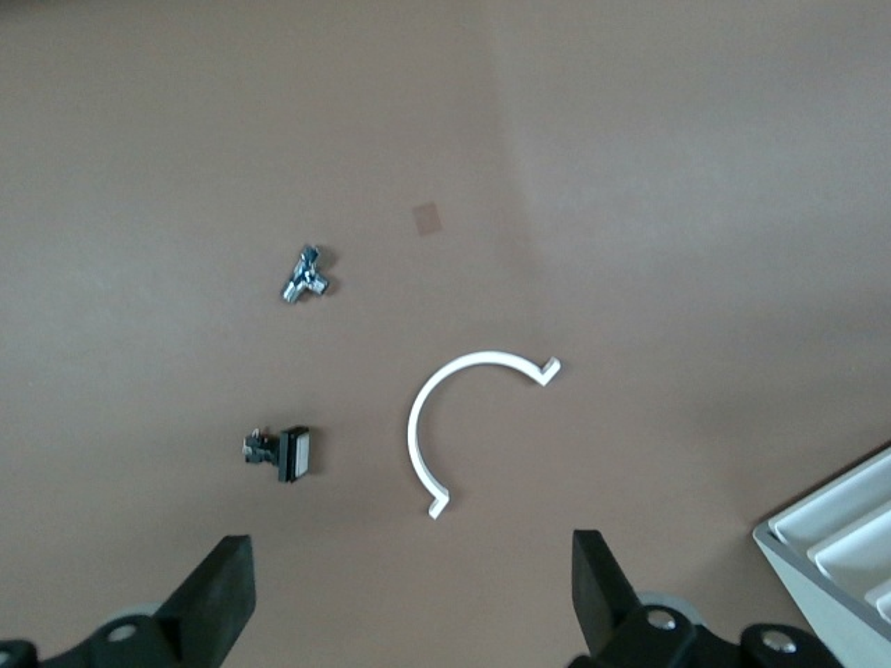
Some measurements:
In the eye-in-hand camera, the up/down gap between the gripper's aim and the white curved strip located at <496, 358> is 1.2 cm up.
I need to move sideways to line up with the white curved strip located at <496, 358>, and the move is 5.5 cm right.
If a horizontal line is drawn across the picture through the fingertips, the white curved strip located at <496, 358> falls above it.
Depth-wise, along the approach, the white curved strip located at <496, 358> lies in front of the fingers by 36.8 cm.
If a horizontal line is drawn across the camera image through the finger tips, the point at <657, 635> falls below it.
